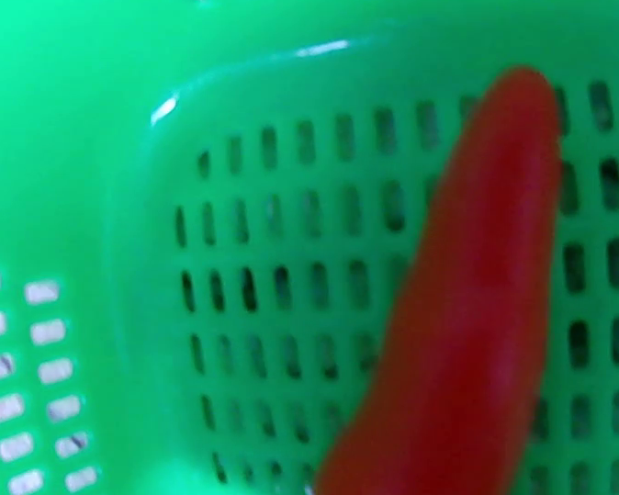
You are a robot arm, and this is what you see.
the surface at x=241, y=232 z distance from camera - 11 centimetres.
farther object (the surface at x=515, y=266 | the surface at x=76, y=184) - The surface at x=76, y=184.
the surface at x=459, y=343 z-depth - 8 centimetres.
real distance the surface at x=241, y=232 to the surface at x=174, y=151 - 2 centimetres.
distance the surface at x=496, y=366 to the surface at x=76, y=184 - 8 centimetres.
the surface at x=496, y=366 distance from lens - 8 centimetres.
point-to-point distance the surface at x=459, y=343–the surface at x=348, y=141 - 4 centimetres.
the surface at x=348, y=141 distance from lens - 10 centimetres.
